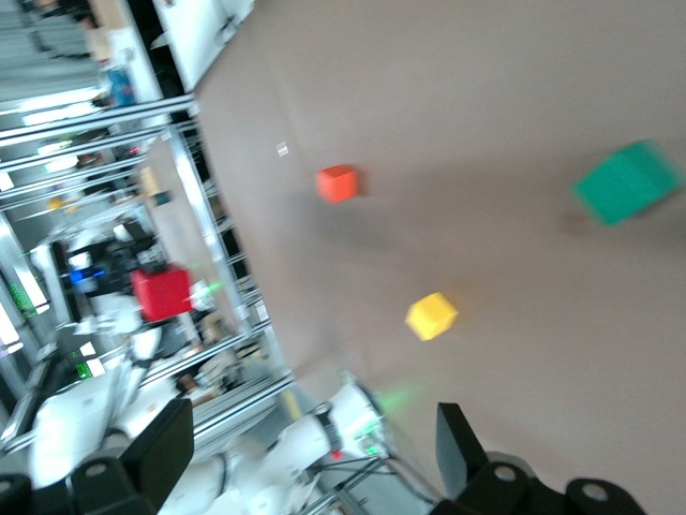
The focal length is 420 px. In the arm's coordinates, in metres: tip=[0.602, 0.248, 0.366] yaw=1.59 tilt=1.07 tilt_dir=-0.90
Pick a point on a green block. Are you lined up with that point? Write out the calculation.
Green block: at (637, 176)
Spot straight below the gripper: right of the image
Gap right in the image ≈ -0.028 m
Gap up in the image ≈ -0.007 m
Image right, in the arm's axes = (cos(yaw), sin(yaw)) = (cos(1.59), sin(1.59)) = (-0.019, 1.000)
Image up, in the arm's axes = (-sin(yaw), cos(yaw)) = (-1.000, -0.019)
Move = gap right × image right + gap up × image up = -0.028 × (-0.019, 1.000) + (-0.007) × (-1.000, -0.019) = (0.008, -0.028) m
Target = tip + move = (0.602, 0.248) + (0.008, -0.028) = (0.610, 0.220) m
Distance to move = √(0.008² + (-0.028)²) = 0.029 m
Lined up (within 0.02 m)? 0.029 ≥ 0.02, so no
